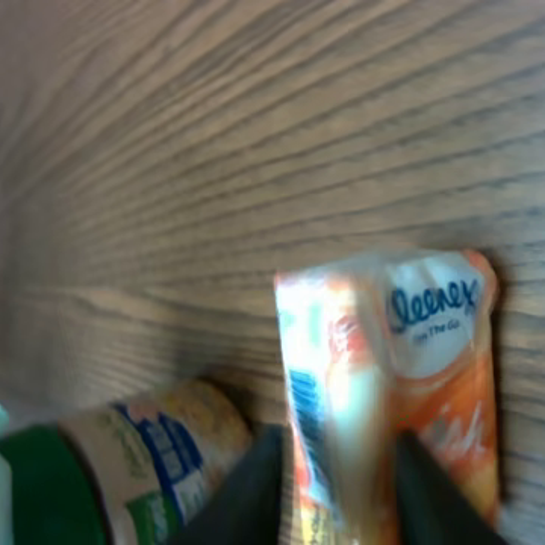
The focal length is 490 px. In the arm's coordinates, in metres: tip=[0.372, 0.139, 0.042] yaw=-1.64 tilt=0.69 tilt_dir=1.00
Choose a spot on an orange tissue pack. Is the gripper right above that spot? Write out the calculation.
Orange tissue pack: at (439, 364)
Going straight down, the gripper lands at: (343, 450)
Error right in the picture ≈ 0.011 m
Error up in the picture ≈ 0.015 m
Picture right, in the arm's axes = (cos(yaw), sin(yaw)) = (cos(-1.64), sin(-1.64)) = (-0.069, -0.998)
Picture up, in the arm's axes = (-sin(yaw), cos(yaw)) = (0.998, -0.069)
Move = error right × picture right + error up × picture up = 0.011 × (-0.069, -0.998) + 0.015 × (0.998, -0.069) = (0.014, -0.012) m
Target = tip + move = (0.372, 0.139) + (0.014, -0.012) = (0.386, 0.127) m
Distance to move = √(0.014² + (-0.012)²) = 0.018 m
Lined up (within 0.02 m)? 0.018 < 0.02, so yes
